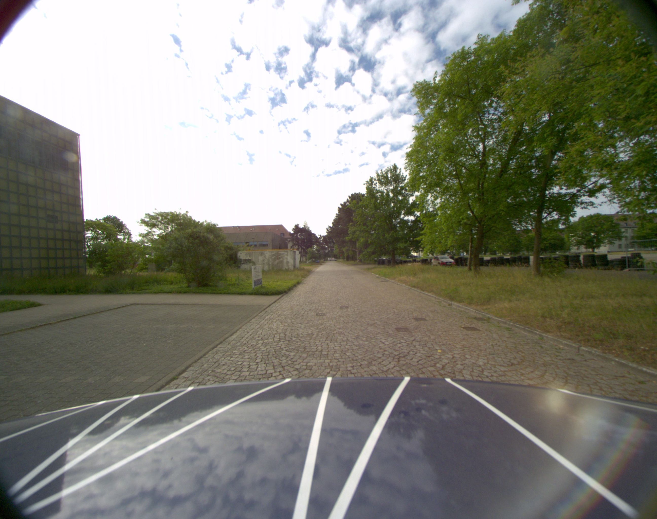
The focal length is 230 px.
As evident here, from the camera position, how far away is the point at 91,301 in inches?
355

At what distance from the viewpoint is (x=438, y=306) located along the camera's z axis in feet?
26.6

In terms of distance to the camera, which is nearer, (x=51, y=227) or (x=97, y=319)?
(x=97, y=319)

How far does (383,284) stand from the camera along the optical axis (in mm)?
15084

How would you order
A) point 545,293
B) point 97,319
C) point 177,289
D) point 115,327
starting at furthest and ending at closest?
point 177,289, point 545,293, point 97,319, point 115,327

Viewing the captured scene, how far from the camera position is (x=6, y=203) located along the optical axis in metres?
12.1

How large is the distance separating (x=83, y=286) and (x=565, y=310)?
17.2m

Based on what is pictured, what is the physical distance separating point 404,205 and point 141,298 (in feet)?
73.0

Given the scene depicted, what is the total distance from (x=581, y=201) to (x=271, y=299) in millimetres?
14097

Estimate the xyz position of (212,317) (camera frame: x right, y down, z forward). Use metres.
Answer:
(-3.48, 1.65, 6.85)

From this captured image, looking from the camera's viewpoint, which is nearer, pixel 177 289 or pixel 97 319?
pixel 97 319

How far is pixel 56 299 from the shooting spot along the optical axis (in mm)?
9568

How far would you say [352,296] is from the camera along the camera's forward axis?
1037cm

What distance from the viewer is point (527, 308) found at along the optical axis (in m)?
5.80

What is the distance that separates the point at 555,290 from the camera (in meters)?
7.43

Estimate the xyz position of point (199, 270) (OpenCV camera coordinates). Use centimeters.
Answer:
(-625, 41, 1105)

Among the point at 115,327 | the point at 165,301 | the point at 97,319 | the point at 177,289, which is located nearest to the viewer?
the point at 115,327

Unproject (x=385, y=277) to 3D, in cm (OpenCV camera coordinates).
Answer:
(420, 116, 1740)

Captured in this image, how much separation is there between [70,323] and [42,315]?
2315 mm

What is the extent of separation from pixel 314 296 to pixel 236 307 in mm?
3486

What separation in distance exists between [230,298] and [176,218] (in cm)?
1866

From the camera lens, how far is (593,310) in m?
4.99

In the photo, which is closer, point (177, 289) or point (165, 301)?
point (165, 301)
